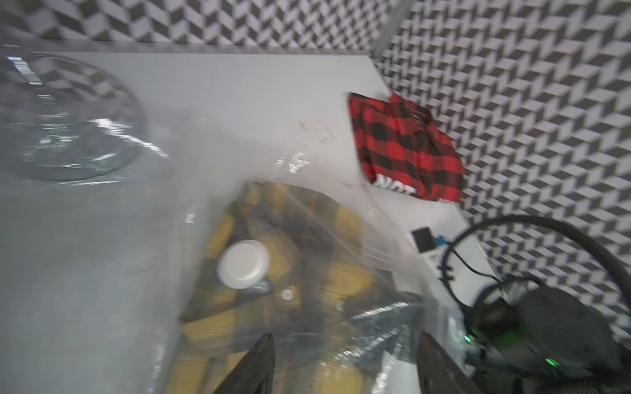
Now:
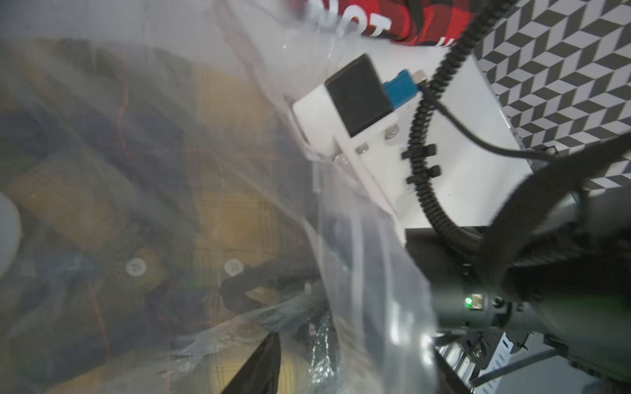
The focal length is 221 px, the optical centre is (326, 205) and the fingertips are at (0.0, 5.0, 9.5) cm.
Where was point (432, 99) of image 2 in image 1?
[451, 248]
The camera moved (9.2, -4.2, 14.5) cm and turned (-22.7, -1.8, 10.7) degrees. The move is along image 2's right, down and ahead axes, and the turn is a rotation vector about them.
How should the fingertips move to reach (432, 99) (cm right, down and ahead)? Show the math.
In image 1: (451, 248)
Lens distortion: small, but non-square pixels can throw off triangulation
Estimated depth ~ 11.7 cm
Right of the camera ~ 5.6 cm
Down from the camera ~ -5.3 cm
Offset = (right, down, depth) - fingertips = (5.6, -5.3, 11.7) - (0.0, 5.0, 9.5) = (5.6, -10.3, 2.2) cm
Would the fingertips close on that exact spot? no
